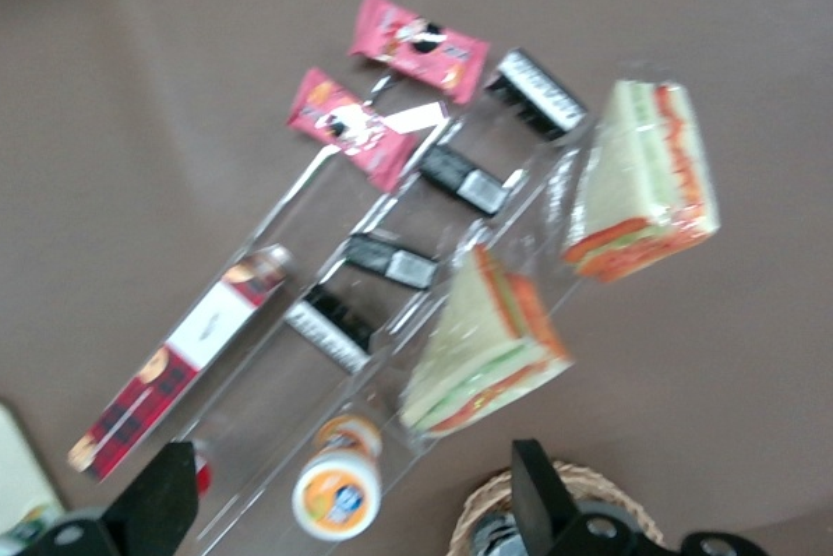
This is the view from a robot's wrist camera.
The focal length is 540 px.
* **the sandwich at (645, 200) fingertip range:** 247 mm.
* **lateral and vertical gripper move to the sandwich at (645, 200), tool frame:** Right: 160 mm, then up: 67 mm.
